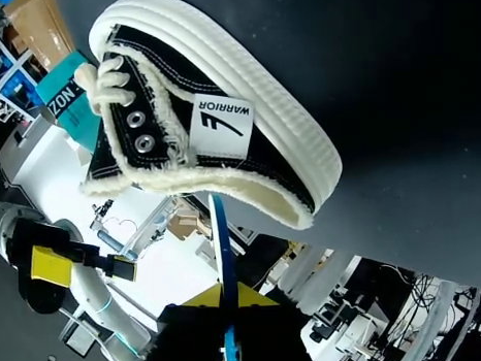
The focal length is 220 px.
To be in the horizontal centre of the wrist-camera image, the shoebox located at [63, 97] would need to be nudged to the right.
Since the shoebox won't move, the shoe must go to the left in the image to meet it.
Relative to the shoe, the shoebox in camera depth is farther.
Carrying the shoebox to the small white label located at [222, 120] means a horizontal move to the right in the frame.
toward the small white label, the camera-relative depth direction for the shoebox: closer
